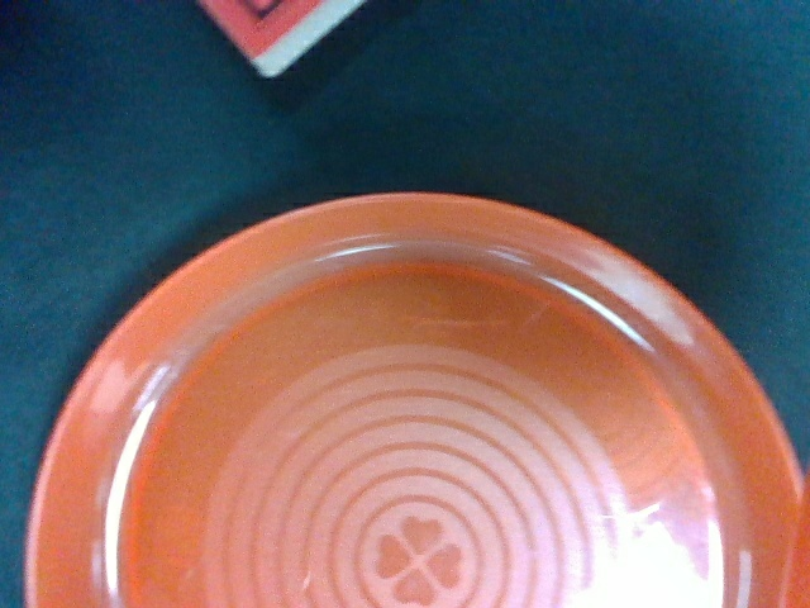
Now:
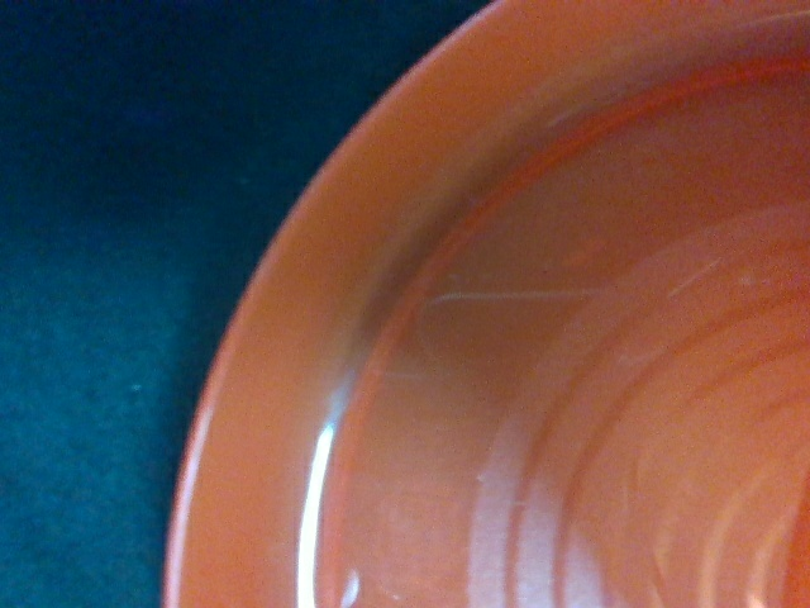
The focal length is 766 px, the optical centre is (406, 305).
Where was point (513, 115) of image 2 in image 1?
[216, 307]
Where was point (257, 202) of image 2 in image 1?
[85, 351]
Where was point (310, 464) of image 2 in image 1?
[112, 497]
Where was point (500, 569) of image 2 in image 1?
[220, 550]
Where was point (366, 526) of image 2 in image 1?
[146, 529]
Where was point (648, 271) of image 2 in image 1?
[297, 386]
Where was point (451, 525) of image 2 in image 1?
[193, 527]
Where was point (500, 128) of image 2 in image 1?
[210, 313]
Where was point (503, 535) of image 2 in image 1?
[221, 532]
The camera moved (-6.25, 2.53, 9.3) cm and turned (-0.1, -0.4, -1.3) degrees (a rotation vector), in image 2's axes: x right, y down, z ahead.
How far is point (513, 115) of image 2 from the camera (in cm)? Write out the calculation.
Same point in image 1: (216, 307)
Lens distortion: small
Corrected for the turn = (216, 307) rotated by (0.1, 0.4, 1.3) degrees = (222, 301)
Shift in x = 222 - 513 = -291 px
Pixels from centre = 222 - 406 = -184 px
Depth = (focal length * move right - pixels from centre * move ahead) / shift = (766 * (-6.25) - (-184) * 9.3) / (-291) = (-4787.5 - (-1711.2)) / (-291) = -3076.3 / (-291) = 10.6 cm
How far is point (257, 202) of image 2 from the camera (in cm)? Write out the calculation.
Same point in image 1: (85, 351)
Lens distortion: small
Corrected for the turn = (85, 351) rotated by (0.1, 0.4, 1.3) degrees = (90, 342)
Shift in x = 90 - 257 = -167 px
Pixels from centre = 90 - 406 = -316 px
Depth = (focal length * move right - pixels from centre * move ahead) / shift = (766 * (-6.25) - (-316) * 9.3) / (-167) = (-4787.5 - (-2938.8)) / (-167) = -1848.7 / (-167) = 11.1 cm
